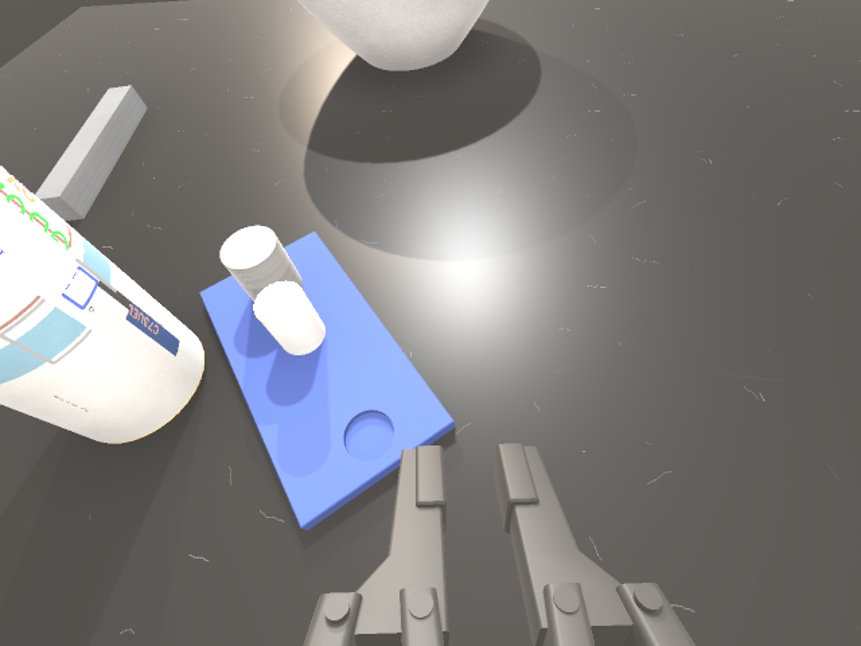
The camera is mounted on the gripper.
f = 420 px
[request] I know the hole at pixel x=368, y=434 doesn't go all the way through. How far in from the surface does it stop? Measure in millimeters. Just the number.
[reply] 3
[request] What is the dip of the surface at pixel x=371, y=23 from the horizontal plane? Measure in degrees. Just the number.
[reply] 59
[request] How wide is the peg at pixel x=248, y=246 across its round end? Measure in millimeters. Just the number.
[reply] 28
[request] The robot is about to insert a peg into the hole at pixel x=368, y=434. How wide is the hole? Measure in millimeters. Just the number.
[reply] 22
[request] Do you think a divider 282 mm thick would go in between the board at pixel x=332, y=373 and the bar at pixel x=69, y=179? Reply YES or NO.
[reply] NO
